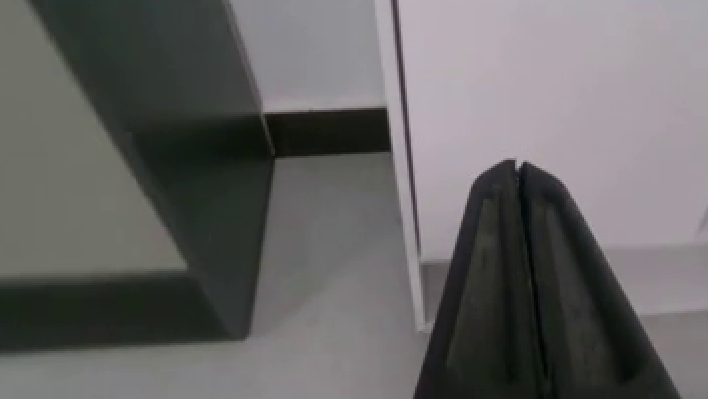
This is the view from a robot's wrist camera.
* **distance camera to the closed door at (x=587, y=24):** 14.8 inches.
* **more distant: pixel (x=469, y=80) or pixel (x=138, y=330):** Pixel (x=138, y=330).
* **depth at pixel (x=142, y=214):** 21.3 inches.
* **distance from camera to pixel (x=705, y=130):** 17.3 inches.
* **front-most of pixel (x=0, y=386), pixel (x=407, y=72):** Pixel (x=407, y=72).
